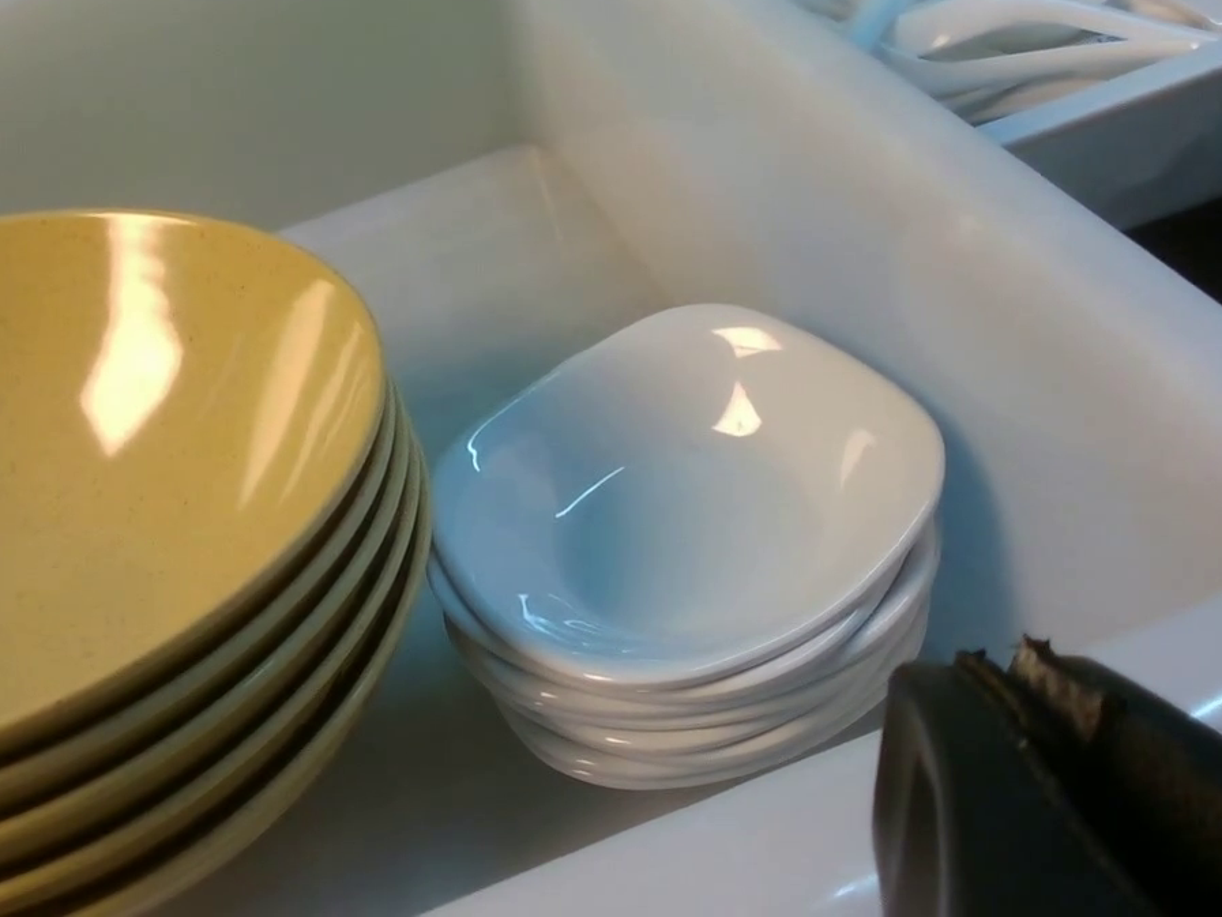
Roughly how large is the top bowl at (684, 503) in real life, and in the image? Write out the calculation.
True span ≈ 12.5 cm
Edge pixels: (478, 616), (893, 385)
Apparent span = √((893 - 478)² + (616 - 385)²) = 475 px
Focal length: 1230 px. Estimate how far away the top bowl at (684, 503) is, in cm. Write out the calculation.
Distance = focal length × true span / apparent span = 1230 × 12.5 / 475 = 32.4 cm
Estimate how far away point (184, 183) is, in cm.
58.3
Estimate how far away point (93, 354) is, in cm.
35.9
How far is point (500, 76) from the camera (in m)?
0.599
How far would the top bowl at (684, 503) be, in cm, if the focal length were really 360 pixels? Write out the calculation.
Distance = focal length × true span / apparent span = 360 × 12.5 / 475 = 9.5 cm
